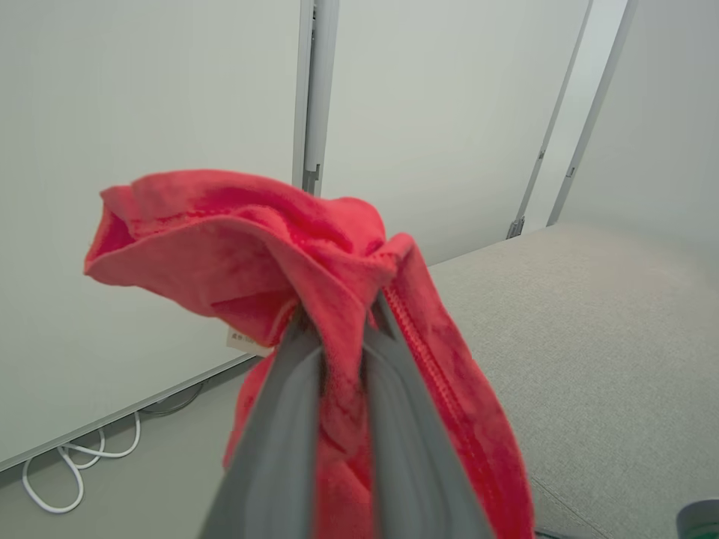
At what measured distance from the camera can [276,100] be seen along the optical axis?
0.620 meters

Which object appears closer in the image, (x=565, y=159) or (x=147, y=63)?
(x=147, y=63)

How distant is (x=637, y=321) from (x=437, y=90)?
0.633m

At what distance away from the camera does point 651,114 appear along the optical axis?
107.0 cm

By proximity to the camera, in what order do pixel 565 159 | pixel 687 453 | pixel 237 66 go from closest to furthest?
pixel 687 453 < pixel 237 66 < pixel 565 159

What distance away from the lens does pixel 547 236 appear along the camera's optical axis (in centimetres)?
95.1

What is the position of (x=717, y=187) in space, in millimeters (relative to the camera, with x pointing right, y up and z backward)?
(1006, 230, -999)

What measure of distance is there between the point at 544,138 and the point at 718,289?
758mm

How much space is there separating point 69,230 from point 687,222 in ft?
4.923

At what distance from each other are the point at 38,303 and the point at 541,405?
68.6cm

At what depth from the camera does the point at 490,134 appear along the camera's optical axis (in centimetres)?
108.7

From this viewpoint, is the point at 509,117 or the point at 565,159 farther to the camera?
the point at 565,159

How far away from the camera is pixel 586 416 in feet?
1.389

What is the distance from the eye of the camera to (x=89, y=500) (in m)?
0.599

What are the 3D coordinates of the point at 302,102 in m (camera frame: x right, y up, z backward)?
(-0.105, 0.308, -0.659)

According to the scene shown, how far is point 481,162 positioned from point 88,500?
1221mm

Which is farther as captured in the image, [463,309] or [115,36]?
[463,309]

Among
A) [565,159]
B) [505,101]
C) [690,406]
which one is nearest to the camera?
[690,406]

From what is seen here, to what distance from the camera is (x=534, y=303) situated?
61.6 cm

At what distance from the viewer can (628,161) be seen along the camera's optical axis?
3.783 ft

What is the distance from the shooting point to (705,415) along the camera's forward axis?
0.448 metres

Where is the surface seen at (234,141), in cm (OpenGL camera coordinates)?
(-20.9, 21.5, -60.1)

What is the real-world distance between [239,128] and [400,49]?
1.258ft
